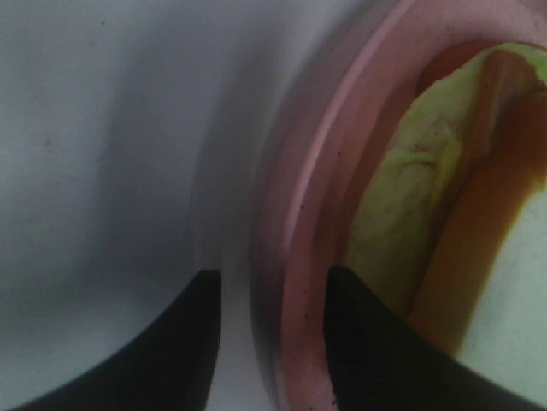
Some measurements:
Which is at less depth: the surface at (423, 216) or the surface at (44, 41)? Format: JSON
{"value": "surface at (44, 41)"}
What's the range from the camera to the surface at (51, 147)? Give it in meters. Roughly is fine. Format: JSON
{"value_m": 0.10}
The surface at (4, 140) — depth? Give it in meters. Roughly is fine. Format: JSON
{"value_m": 0.10}
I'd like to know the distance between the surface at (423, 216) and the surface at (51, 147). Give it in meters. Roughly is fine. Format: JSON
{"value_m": 0.11}
